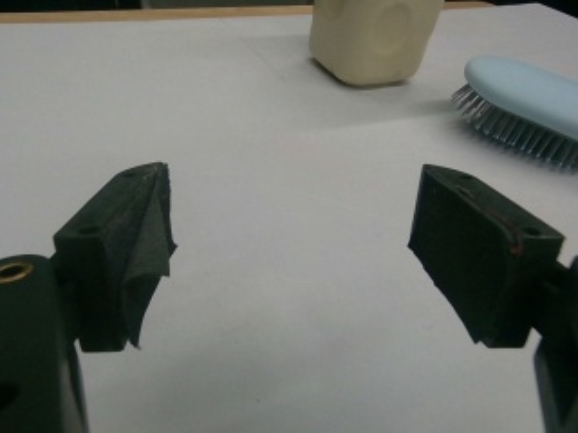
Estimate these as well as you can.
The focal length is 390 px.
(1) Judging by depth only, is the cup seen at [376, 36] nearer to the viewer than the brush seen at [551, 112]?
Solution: No
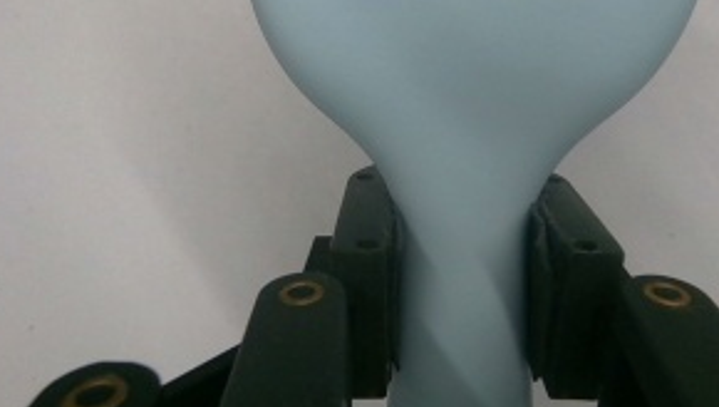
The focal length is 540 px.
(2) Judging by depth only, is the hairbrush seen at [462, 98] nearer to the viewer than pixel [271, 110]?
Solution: Yes
